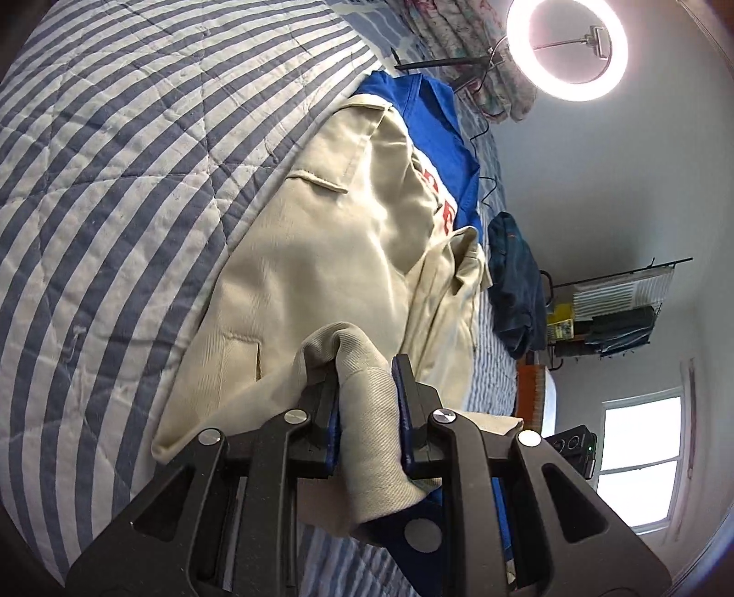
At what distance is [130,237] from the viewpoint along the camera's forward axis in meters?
0.099

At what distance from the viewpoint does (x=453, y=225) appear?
1.328 ft

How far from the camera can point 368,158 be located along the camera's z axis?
0.221 m

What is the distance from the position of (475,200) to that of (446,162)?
10.2cm

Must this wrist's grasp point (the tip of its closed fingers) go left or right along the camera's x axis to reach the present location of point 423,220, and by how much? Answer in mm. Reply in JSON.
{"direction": "right", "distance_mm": 50}

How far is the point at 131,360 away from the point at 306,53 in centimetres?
30.7

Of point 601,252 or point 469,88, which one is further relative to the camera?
point 601,252

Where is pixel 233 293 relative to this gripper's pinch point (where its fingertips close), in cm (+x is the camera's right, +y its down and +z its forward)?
(-6.9, -3.4, 0.2)

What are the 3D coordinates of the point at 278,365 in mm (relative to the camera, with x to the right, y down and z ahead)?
(-50, 40, 145)

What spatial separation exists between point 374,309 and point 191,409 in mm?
136

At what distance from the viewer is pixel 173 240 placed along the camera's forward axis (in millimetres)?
118

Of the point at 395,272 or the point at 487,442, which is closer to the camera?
the point at 487,442

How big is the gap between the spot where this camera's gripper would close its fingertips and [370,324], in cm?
6.8

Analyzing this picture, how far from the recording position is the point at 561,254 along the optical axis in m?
1.957

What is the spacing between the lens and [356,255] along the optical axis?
191mm

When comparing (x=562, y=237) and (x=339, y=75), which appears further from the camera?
(x=562, y=237)

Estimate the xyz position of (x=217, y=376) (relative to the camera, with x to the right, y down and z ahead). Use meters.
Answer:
(-0.072, 0.040, 0.117)

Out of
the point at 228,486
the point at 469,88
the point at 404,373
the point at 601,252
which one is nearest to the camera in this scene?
the point at 228,486

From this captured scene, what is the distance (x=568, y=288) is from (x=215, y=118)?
2.342 m

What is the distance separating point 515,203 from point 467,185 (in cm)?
160.8

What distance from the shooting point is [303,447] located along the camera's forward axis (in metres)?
0.067

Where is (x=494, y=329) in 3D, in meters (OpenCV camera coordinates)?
(0.244, 0.073, 0.515)

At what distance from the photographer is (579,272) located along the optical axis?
79.92 inches

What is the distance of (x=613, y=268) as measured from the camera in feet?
6.024

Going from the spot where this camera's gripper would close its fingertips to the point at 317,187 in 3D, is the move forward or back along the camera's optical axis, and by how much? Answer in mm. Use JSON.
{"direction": "forward", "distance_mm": 43}

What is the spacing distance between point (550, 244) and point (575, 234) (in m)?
0.238

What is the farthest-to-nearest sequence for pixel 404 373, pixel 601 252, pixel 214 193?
pixel 601 252, pixel 214 193, pixel 404 373
